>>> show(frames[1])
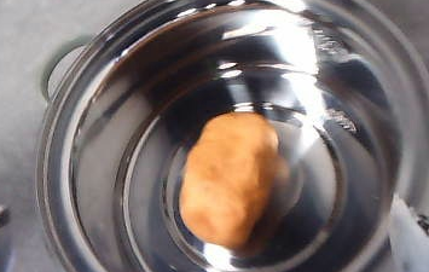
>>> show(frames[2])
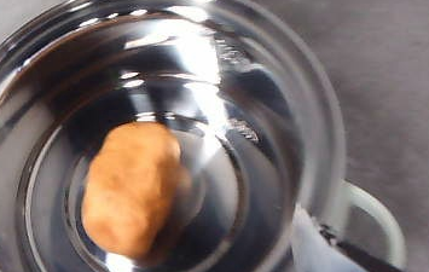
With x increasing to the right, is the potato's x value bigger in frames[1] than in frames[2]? yes
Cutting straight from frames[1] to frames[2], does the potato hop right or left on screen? left
